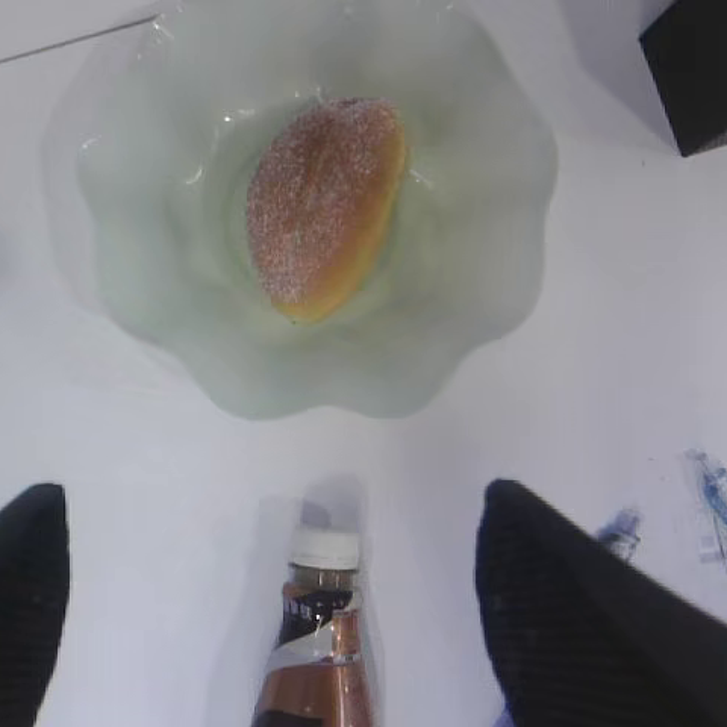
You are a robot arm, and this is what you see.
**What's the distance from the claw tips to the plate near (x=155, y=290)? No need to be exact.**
From the end effector fingertips to the plate near (x=155, y=290) it is 25 cm.

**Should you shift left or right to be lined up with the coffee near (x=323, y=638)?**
Relative to the end effector, the coffee near (x=323, y=638) falls on the right.

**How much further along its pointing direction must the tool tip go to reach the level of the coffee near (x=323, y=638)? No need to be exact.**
The approach depth from the fingertips to the coffee near (x=323, y=638) is about 16 cm.

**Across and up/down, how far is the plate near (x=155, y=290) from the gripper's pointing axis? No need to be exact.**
The in-plane displacement from the gripper axis to the plate near (x=155, y=290) amounts to 5 cm left and 3 cm down.

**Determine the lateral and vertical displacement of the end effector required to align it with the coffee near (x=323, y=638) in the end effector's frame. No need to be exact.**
The sideways and vertical offset from the gripper's axis to the coffee near (x=323, y=638) is 2 cm right and 17 cm down.

